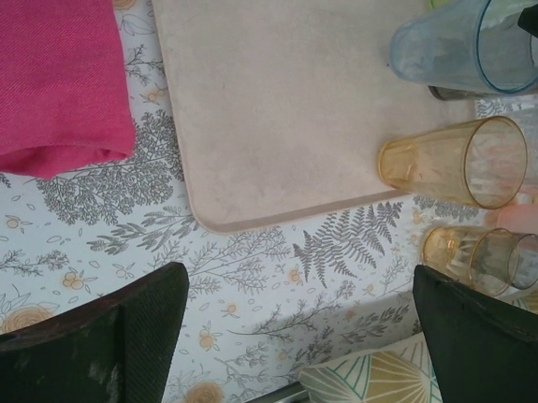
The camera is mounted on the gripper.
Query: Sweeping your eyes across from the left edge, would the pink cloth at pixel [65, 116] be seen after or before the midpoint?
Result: Before
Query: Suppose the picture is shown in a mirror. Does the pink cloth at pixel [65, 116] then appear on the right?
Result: Yes
